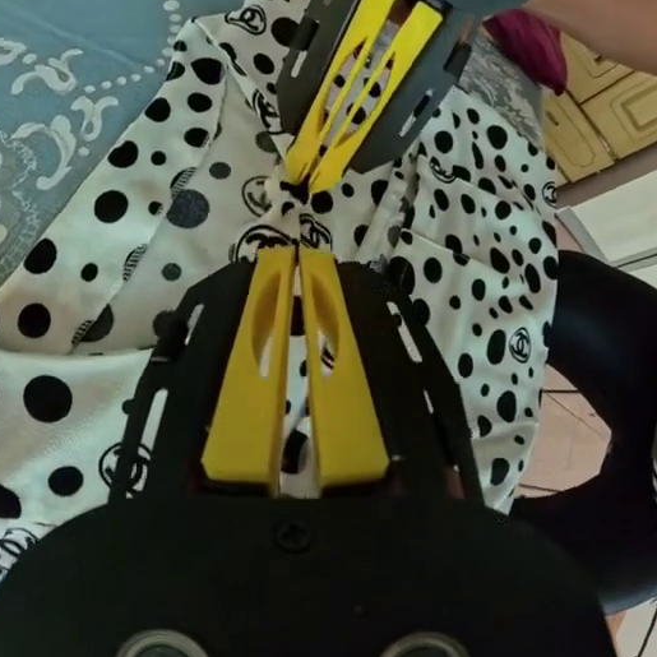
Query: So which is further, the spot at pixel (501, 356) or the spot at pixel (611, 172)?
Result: spot at pixel (611, 172)
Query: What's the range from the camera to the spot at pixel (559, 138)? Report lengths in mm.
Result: 1626
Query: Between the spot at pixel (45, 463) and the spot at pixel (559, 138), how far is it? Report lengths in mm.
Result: 2367
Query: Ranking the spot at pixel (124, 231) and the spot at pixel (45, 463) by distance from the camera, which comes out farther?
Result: spot at pixel (124, 231)
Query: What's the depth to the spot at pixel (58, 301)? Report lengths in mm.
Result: 202
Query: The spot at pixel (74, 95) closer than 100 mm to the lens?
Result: nope
